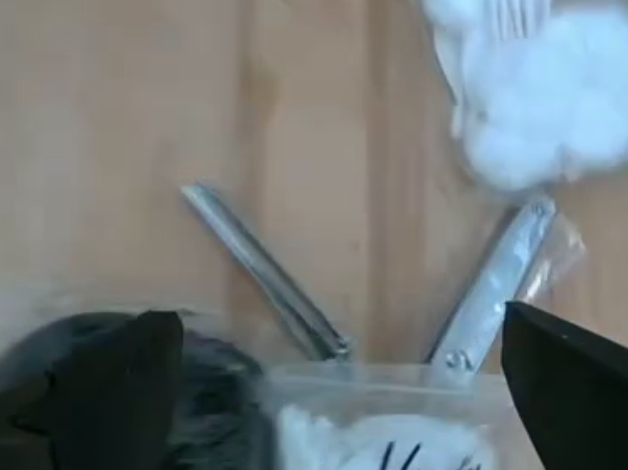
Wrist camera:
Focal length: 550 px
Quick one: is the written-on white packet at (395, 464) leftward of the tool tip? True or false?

false

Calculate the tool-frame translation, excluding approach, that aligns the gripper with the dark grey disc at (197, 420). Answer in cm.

left by 3.8 centimeters; down by 5.4 centimeters

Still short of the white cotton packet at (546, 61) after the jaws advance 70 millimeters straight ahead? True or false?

true

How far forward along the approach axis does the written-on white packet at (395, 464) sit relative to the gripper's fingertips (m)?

0.029 meters

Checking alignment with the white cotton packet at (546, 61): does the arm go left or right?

right

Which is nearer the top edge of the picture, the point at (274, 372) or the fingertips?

the fingertips

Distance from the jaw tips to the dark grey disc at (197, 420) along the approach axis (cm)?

3.5 centimeters

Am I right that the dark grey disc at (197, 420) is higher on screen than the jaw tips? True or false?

false

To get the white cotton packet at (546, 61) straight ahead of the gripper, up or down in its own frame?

up

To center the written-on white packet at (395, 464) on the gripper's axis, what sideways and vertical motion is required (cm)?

right by 2.1 centimeters; down by 6.5 centimeters

